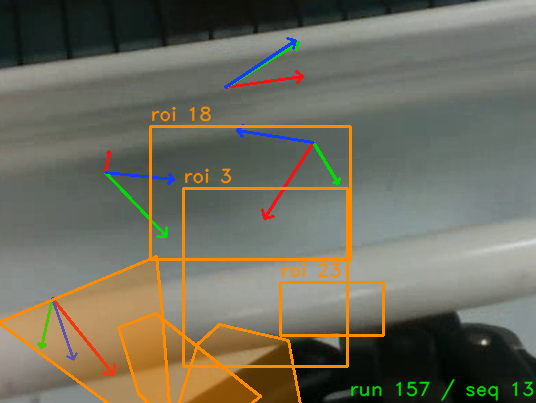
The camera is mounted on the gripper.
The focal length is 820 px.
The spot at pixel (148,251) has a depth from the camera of 16.0 inches.
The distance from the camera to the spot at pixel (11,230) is 16.1 inches.
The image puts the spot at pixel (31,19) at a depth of 16.8 inches.
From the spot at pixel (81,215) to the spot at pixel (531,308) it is 8.8 inches.
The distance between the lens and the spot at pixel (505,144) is 17.4 inches.
